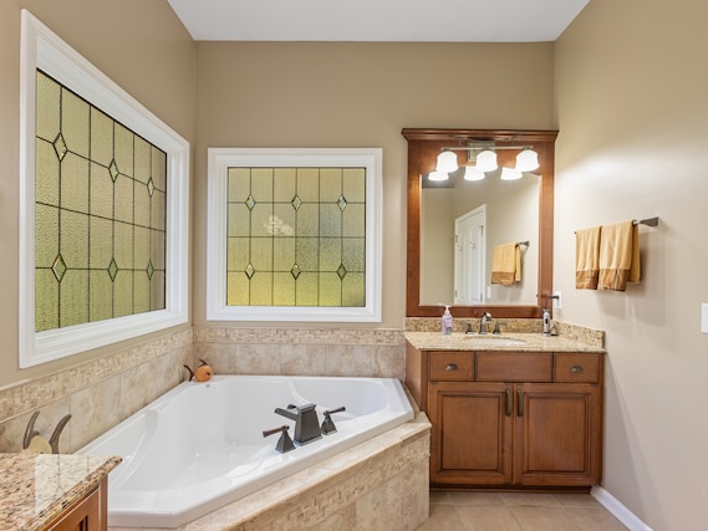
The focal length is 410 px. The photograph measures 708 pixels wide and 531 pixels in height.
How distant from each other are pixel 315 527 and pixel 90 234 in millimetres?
1587

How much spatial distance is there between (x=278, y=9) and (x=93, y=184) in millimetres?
1567

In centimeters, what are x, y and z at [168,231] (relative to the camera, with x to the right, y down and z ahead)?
(-121, -22, 268)

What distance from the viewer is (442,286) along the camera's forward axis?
2915 millimetres

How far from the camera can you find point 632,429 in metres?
2.10

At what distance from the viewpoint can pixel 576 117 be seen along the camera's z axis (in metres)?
2.65

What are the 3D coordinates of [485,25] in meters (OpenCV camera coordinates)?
(0.86, -1.57, 2.74)

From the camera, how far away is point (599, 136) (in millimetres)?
2407

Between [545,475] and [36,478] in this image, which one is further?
[545,475]

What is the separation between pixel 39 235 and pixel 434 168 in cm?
229

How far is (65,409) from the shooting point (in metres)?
1.61

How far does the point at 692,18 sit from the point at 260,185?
2.46m

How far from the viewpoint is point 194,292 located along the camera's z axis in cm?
290

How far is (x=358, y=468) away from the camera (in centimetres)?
171

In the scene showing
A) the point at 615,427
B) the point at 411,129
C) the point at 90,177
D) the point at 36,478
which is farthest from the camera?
the point at 411,129

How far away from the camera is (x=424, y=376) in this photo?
236 centimetres

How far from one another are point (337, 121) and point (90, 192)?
1645 millimetres

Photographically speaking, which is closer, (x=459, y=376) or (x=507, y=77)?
(x=459, y=376)

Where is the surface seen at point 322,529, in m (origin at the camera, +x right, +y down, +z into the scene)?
(-0.12, 1.00, 1.57)

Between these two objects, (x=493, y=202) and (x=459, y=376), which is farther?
(x=493, y=202)

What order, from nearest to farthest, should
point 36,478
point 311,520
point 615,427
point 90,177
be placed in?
1. point 36,478
2. point 311,520
3. point 90,177
4. point 615,427

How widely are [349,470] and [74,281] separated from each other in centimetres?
142

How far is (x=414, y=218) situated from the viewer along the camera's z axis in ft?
9.51
